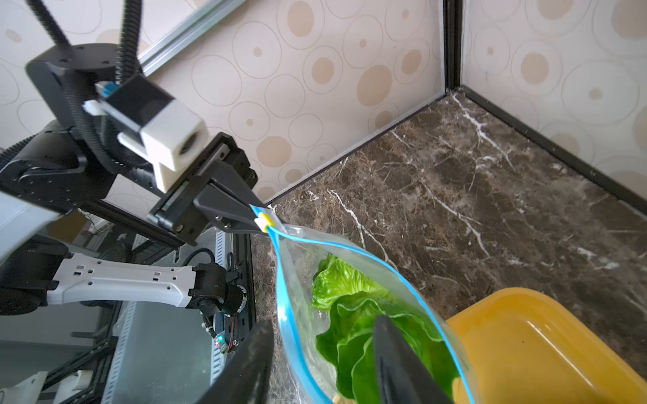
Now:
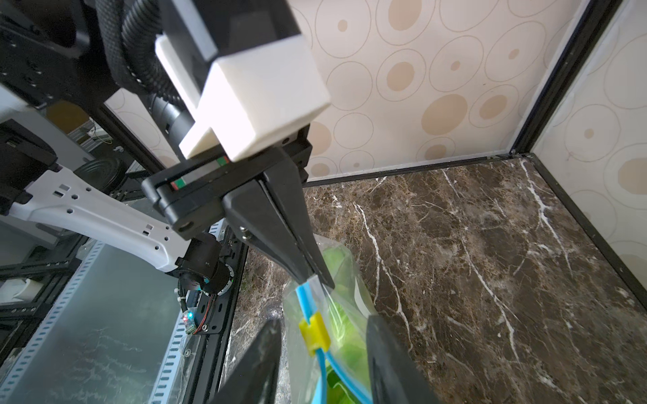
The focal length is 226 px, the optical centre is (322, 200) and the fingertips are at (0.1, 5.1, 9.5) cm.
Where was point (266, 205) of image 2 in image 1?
[221, 195]
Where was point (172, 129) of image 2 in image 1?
[152, 184]
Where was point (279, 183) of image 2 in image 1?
[223, 179]
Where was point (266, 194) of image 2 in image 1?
[218, 189]
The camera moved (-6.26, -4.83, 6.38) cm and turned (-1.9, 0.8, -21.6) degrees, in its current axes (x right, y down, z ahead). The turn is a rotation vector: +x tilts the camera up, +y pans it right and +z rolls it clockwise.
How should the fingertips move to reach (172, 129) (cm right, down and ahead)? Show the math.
Same point in image 1: (152, 184)
Lens distortion: small, but non-square pixels can throw off triangulation
Depth ≈ 14.3 cm
Right of the camera ≈ -9.5 cm
Down from the camera ≈ -4.2 cm
Offset = (right, down, depth) - fingertips = (-9.5, -4.2, 14.3) - (0.1, 5.1, 9.5) = (-9.6, -9.3, 4.8) cm
Between the fingers? no
